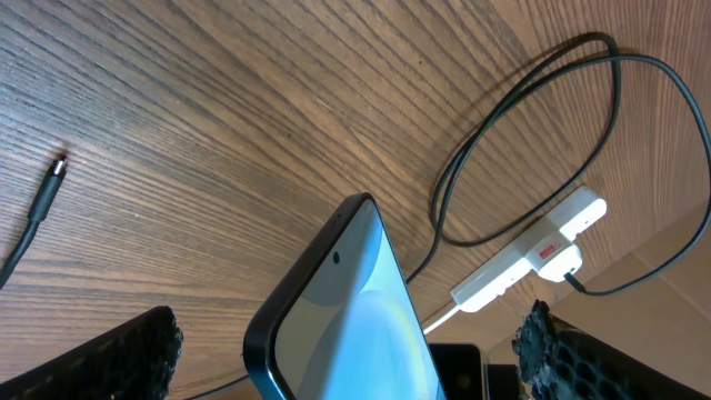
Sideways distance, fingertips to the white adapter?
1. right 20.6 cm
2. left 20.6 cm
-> 1. right 20.6 cm
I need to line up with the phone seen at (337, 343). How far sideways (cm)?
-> left 0.4 cm
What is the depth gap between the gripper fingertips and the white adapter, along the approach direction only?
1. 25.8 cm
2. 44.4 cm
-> 1. 25.8 cm
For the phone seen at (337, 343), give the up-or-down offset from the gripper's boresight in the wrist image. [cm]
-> down 0.3 cm
